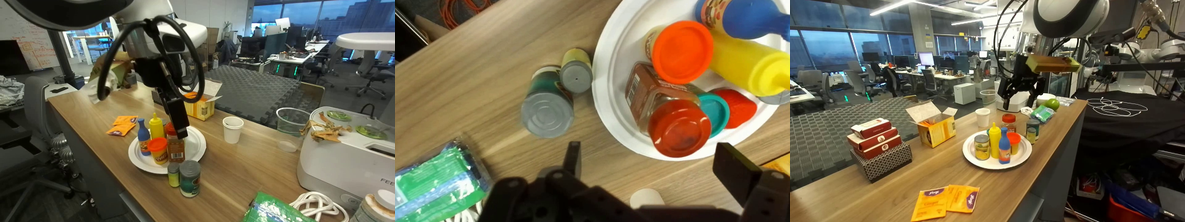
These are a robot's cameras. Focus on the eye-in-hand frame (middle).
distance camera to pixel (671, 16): 23.9 cm
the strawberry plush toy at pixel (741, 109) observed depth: 24.6 cm
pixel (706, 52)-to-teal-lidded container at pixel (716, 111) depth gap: 3.3 cm
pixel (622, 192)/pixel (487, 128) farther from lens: pixel (622, 192)
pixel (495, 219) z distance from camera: 8.7 cm
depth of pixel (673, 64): 20.3 cm
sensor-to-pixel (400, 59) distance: 117.7 cm
